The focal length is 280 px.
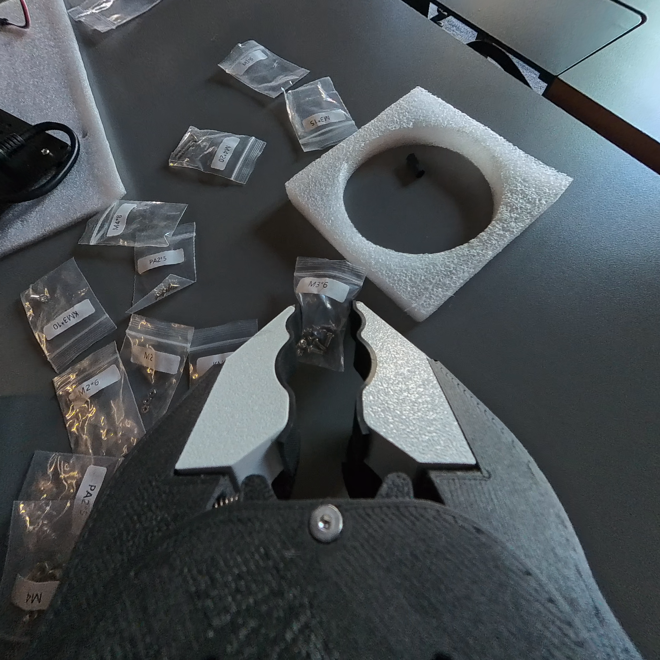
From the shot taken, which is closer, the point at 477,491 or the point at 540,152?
the point at 477,491

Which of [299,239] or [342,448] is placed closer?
[342,448]

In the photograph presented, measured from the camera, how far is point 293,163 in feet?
0.63

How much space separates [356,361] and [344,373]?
0.04 metres

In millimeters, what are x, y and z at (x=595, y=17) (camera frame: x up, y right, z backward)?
(239, 203, -212)

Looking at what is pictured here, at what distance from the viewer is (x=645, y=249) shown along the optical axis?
0.15 m

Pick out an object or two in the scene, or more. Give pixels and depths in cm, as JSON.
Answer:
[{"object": "dark table", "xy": [500, 357], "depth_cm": 14.1}, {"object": "grey foam sheet", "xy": [35, 107], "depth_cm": 22.2}]

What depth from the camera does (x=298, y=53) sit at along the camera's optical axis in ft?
0.74

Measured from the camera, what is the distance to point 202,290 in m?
0.17

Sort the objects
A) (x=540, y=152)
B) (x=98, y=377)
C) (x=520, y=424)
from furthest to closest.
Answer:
(x=540, y=152), (x=98, y=377), (x=520, y=424)

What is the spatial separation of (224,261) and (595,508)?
0.22 meters

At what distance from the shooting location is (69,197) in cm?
19.1

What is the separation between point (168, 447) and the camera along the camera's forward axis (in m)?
0.07

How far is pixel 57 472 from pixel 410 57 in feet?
1.16

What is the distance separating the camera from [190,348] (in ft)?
0.50

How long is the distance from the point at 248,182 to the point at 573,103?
235 millimetres

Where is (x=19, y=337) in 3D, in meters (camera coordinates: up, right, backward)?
(-0.004, -0.187, -0.166)

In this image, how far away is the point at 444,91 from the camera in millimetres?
200
